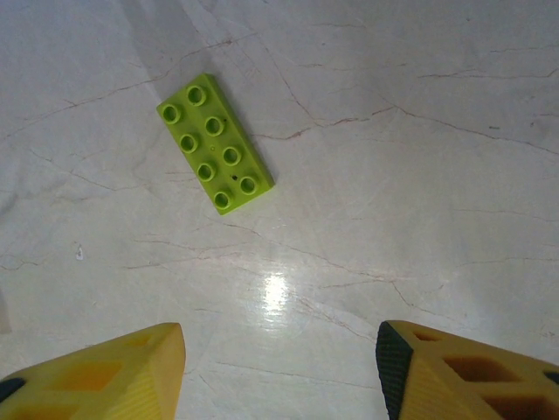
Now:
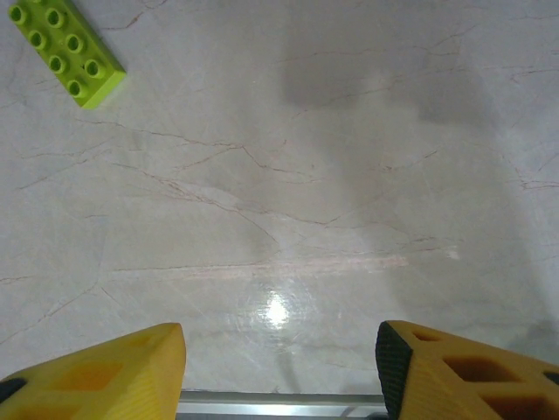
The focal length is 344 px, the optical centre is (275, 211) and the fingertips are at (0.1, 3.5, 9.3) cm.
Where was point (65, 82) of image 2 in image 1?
[210, 191]
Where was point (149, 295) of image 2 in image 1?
[251, 391]
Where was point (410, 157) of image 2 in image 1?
out of view
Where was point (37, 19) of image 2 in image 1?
[192, 122]
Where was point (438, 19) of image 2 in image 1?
out of view
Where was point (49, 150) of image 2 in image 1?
[168, 239]
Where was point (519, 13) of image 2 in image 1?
out of view
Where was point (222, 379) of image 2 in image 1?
out of view
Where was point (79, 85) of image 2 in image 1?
[227, 197]
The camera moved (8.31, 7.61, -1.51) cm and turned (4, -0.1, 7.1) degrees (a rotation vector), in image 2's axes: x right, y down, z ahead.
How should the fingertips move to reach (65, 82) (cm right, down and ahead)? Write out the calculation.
In image 1: (210, 191)
Lens distortion: small
Corrected for the turn = (210, 191) rotated by (-4, 0.1, -7.1) degrees = (210, 223)
Parallax in x = 210 − 65 = 145 px
Pixels from centre = 210 − 275 = -65 px
Depth = (focal length × move right − pixels from centre × move ahead) ÷ parallax = (344 × 8.31 − (-65) × (-1.51)) ÷ 145 = (2858.64 − 98.15) ÷ 145 = 2760.49 ÷ 145 = 19.0 cm
Right of the camera = (x − centre x) × depth ÷ focal length = (65 − 275) × 19.0 ÷ 344 = -11.6 cm
Down from the camera = (y − centre y) × depth ÷ focal length = (82 − 211) × 19.0 ÷ 344 = -7.1 cm
From the fingertips = (right, down, depth) − fingertips = (-11.6, -7.1, 19.0) − (0.1, 3.5, 9.3) = (-11.7, -10.6, 9.7) cm
Between the fingers? no
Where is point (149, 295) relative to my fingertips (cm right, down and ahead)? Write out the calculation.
In image 1: (251, 391)
Lens distortion: small
Corrected for the turn = (251, 391) rotated by (-4, 0.1, -7.1) degrees = (276, 424)
Parallax in y = 424 − 295 = 129 px
Pixels from centre = 424 − 211 = 213 px
Depth = (focal length × move down − pixels from centre × move ahead) ÷ parallax = (344 × 7.61 − 213 × (-1.51)) ÷ 129 = (2617.84 − (-321.63)) ÷ 129 = 2939.47 ÷ 129 = 22.8 cm
Right of the camera = (x − centre x) × depth ÷ focal length = (149 − 275) × 22.8 ÷ 344 = -8.4 cm
Down from the camera = (y − centre y) × depth ÷ focal length = (295 − 211) × 22.8 ÷ 344 = 5.6 cm
From the fingertips = (right, down, depth) − fingertips = (-8.4, 5.6, 22.8) − (0.1, 3.5, 9.3) = (-8.5, 2.1, 13.5) cm
Between the fingers? no
